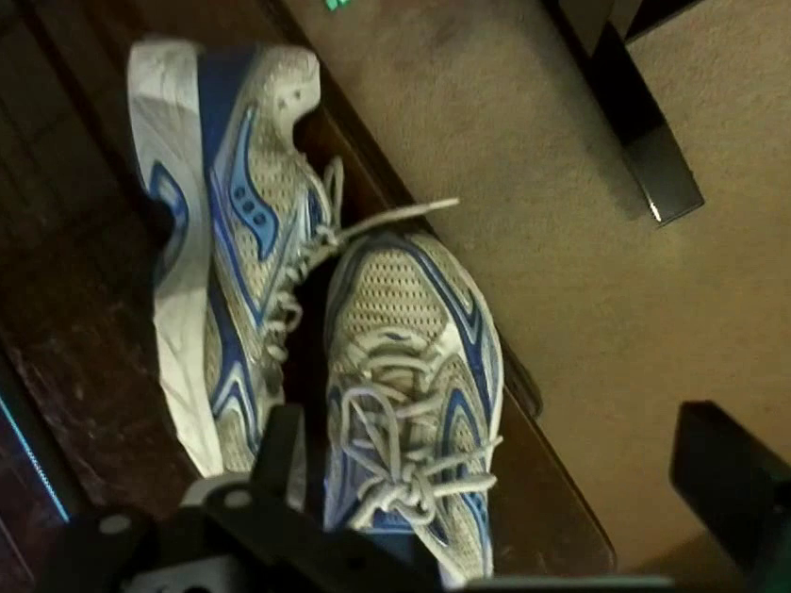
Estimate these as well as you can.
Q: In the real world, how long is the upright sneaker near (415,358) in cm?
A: Probably 17.2 centimeters.
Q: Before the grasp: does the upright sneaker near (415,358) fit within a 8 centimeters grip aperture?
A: No.
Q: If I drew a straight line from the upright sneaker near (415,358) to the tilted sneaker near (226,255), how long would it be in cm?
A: Estimated: 12.1 centimeters.
